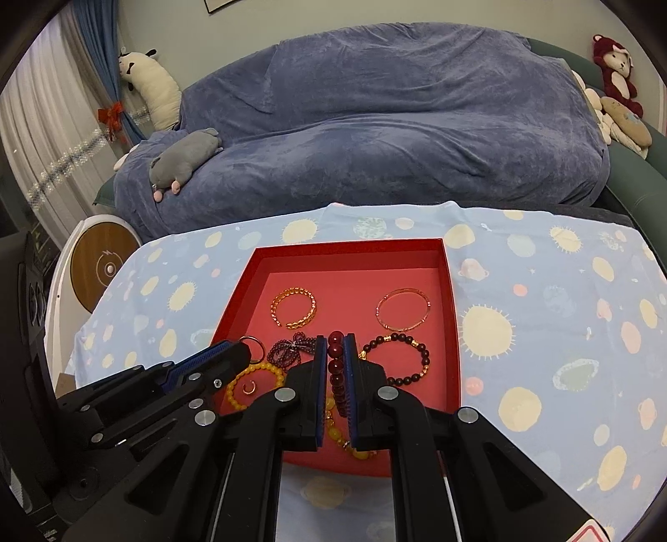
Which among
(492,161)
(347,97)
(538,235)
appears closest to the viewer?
(538,235)

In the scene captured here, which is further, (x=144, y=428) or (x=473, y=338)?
(x=473, y=338)

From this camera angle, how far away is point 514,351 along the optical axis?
212mm

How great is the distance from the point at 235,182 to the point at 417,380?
90.5 centimetres

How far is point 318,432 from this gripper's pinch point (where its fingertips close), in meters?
0.062

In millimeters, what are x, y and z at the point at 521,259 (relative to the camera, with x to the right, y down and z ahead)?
(251, -28, 280)

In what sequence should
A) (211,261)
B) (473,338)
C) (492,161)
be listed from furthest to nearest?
(492,161), (211,261), (473,338)

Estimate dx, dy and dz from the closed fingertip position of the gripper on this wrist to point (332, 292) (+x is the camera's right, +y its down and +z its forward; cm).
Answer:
(-0.5, -2.2, 19.0)

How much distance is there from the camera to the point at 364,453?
0.603 ft

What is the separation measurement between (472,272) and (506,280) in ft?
0.151

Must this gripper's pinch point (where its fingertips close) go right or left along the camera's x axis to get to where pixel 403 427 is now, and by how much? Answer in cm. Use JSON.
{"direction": "right", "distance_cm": 1.8}

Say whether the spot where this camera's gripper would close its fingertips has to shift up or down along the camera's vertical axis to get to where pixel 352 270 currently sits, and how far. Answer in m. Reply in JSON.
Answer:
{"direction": "up", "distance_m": 0.049}

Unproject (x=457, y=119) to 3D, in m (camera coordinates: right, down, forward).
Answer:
(0.475, -0.626, 0.775)

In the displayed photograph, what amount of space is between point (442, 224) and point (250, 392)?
33.9cm

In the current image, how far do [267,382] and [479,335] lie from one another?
0.752ft

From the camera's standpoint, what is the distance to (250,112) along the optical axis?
1.109m

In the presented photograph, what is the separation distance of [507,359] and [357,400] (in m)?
0.216

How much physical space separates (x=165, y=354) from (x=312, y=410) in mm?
347

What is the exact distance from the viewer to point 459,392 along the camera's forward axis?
0.538 feet

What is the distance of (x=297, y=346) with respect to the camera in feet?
0.881

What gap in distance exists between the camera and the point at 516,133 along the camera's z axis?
0.632 meters

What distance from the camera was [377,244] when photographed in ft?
0.975

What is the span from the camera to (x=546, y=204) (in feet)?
2.238

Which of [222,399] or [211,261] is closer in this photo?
[222,399]

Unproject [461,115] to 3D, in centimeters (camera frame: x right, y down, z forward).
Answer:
(51.1, -66.4, 79.3)

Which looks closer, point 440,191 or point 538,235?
point 538,235

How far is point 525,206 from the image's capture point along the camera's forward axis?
706mm
